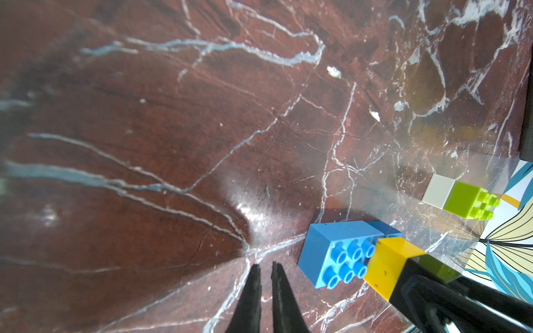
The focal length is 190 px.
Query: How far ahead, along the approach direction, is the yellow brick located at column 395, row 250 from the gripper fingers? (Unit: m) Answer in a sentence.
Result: The approach depth from the fingertips to the yellow brick located at column 395, row 250 is about 0.034 m.
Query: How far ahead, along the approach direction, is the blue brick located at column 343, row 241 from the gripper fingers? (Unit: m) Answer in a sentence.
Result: The approach depth from the fingertips to the blue brick located at column 343, row 241 is about 0.024 m.
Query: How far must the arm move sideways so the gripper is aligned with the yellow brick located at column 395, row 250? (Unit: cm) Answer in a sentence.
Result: To line the gripper up with the yellow brick located at column 395, row 250, it needs to move 9.6 cm right.
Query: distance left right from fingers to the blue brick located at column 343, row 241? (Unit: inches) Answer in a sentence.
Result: Compared with the fingertips, the blue brick located at column 343, row 241 sits off to the side by 2.0 in right.
